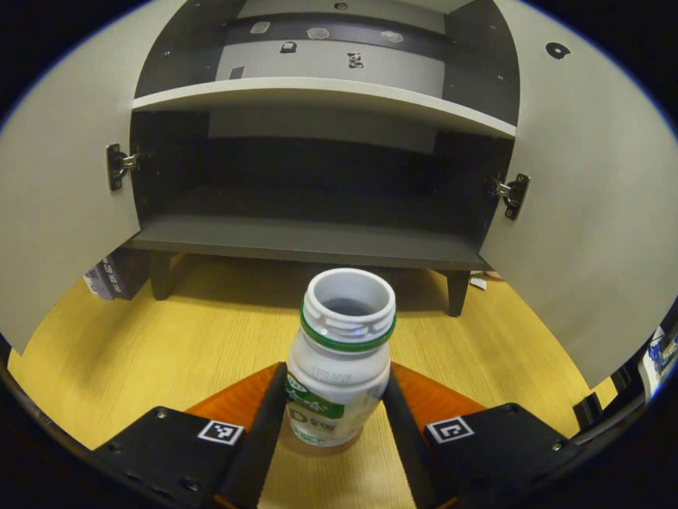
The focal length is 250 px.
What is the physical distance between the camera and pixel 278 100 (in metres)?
0.256

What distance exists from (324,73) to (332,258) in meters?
0.439

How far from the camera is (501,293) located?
16.14 inches

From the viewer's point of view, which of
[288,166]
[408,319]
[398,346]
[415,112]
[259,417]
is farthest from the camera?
[288,166]

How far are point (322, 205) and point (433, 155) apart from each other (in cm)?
27.2

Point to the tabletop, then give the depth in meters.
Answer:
[151,359], 0.214 meters

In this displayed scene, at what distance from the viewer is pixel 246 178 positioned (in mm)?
439

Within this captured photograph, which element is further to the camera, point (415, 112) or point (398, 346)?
point (398, 346)

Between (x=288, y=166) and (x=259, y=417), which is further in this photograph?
(x=288, y=166)

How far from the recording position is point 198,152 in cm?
36.9

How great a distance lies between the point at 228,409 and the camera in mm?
82

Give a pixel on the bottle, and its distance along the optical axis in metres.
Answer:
(338, 363), 0.092 metres

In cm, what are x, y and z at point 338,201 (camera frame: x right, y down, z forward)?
(-0.1, -9.6, 38.5)

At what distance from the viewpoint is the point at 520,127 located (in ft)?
0.613

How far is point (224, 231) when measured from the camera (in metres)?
0.261

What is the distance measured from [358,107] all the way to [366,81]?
0.654ft

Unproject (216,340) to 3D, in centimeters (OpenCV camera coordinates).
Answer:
(-15.6, 12.6, 27.0)

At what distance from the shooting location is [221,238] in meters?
0.247

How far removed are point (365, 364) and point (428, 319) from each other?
0.916 feet

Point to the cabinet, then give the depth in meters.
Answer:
[312, 239], 0.267 meters
